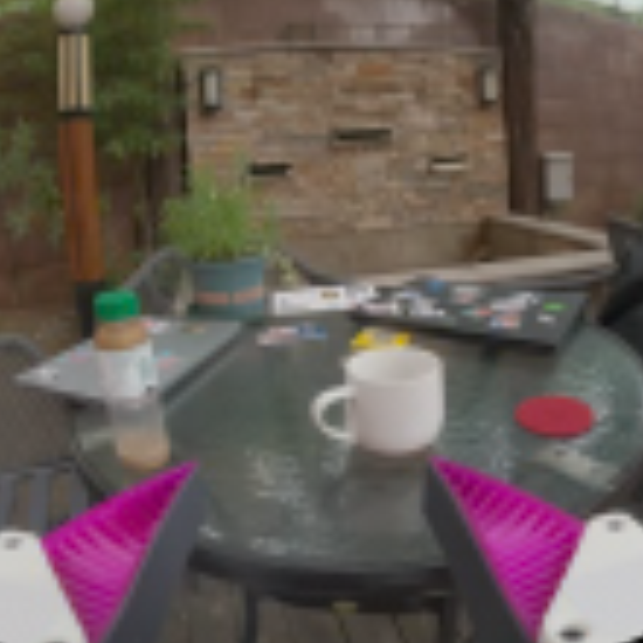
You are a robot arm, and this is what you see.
> How far is pixel (260, 377) from pixel (499, 84) in centimeters? No need to be exact. Answer in JSON.
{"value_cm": 475}
> Where in the image do you see a green pot, and how far from the camera (in centimeters)? Answer in JSON.
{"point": [230, 283], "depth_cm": 87}
> If I drew a straight line from pixel (295, 581) to pixel (523, 406), how long would it be in centimeters? No need to be exact. Answer in JSON.
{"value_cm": 33}
> Find a lamp post and give the pixel. Answer in JSON.
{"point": [78, 131]}
> Point to the white mug, then give the depth in centimeters. Answer in JSON.
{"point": [382, 394], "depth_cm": 46}
